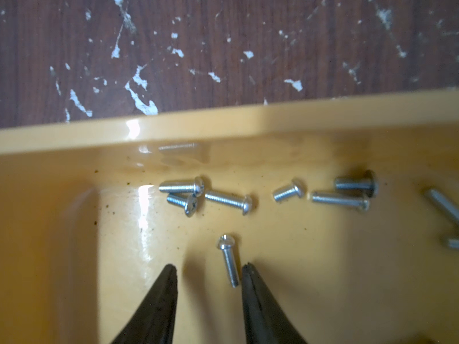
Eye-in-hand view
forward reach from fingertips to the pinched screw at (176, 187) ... 24 mm
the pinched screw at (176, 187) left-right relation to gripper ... Left
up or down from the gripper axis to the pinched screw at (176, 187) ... Up
